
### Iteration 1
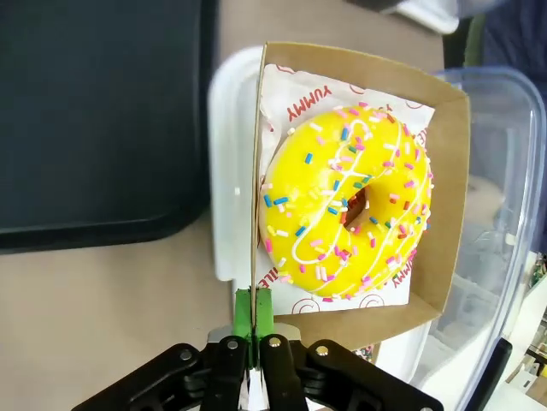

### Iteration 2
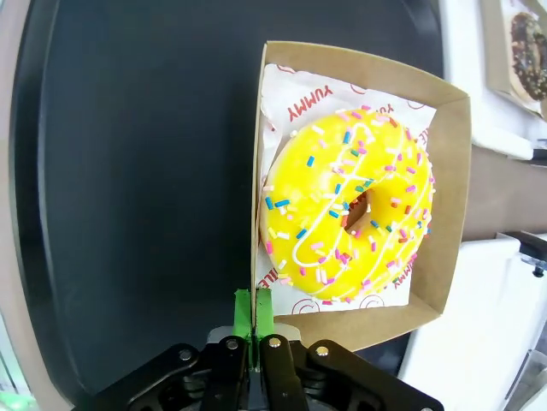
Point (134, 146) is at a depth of 0.151 meters.
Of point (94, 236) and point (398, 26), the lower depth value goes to point (94, 236).
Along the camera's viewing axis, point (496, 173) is 0.236 meters out.
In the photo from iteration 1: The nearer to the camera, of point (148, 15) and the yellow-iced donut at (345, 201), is the yellow-iced donut at (345, 201).
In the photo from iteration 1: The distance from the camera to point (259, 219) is 0.121 meters.
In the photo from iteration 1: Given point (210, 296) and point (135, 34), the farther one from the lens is point (210, 296).
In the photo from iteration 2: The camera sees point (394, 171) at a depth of 0.118 meters.
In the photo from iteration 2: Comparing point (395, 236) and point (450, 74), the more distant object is point (450, 74).
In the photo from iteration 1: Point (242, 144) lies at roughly 0.236 meters from the camera.
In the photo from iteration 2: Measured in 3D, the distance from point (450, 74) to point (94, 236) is 0.248 meters.
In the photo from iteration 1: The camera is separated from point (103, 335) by 0.230 meters.
